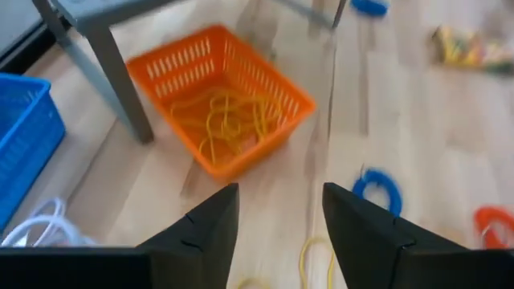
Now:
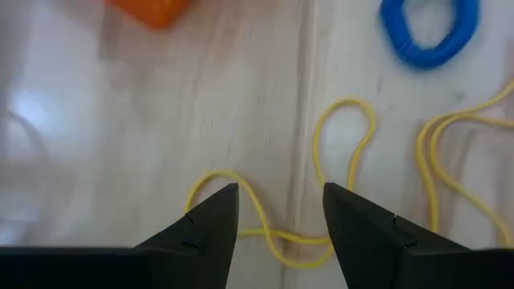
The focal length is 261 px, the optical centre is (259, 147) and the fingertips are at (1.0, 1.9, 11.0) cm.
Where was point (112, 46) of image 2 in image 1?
[191, 191]
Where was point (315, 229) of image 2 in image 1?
out of view
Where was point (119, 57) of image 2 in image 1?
[194, 198]
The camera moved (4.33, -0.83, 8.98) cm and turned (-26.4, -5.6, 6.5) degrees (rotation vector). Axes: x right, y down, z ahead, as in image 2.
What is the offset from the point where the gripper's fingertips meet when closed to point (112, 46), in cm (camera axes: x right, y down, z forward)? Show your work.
Match in image 1: (191, 191)
Lens distortion: small
Without the rotation = (191, 191) rotated by (26.4, 5.6, -6.5) degrees = (215, 75)
Disparity in x = 215 − 112 = 103 px
Pixels from centre = 215 − 259 = -44 px
Depth = (focal length × move right − pixels from centre × move ahead) ÷ disparity = (261 × 4.33 − (-44) × 8.98) ÷ 103 = (1130.13 − (-395.12)) ÷ 103 = 1525.25 ÷ 103 = 14.8 cm
Right of the camera = (x − centre x) × depth ÷ focal length = (112 − 259) × 14.8 ÷ 261 = -8.3 cm
Down from the camera = (y − centre y) × depth ÷ focal length = (46 − 147) × 14.8 ÷ 261 = -5.7 cm
Offset = (right, down, depth) − fingertips = (-8.3, -5.7, 14.8) − (1.0, 1.9, 11.0) = (-9.3, -7.6, 3.8) cm
Between the fingers? no
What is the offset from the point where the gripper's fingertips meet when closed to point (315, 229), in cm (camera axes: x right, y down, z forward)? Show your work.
Match in image 1: out of view, so can't triangulate
Depth by eye ≈ 12.9 cm
Right of the camera = (x − centre x) × depth ÷ focal length = (315 − 259) × 12.9 ÷ 261 = 2.8 cm
Down from the camera = (y − centre y) × depth ÷ focal length = (229 − 147) × 12.9 ÷ 261 = 4.1 cm
Offset = (right, down, depth) − fingertips = (2.8, 4.1, 12.9) − (1.0, 1.9, 11.0) = (1.8, 2.2, 1.9) cm
Between the fingers? no
